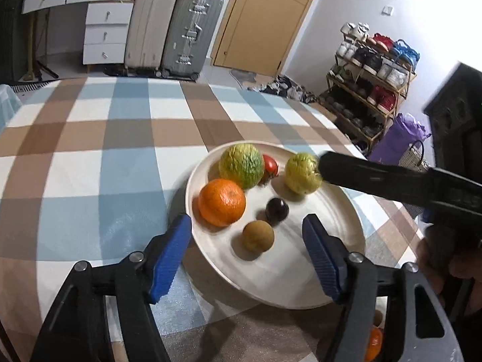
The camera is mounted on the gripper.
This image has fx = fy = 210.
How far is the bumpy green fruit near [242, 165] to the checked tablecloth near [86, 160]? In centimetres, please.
Approximately 17.2 cm.
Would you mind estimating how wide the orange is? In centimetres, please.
4.1 cm
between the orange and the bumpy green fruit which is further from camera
The bumpy green fruit is further.
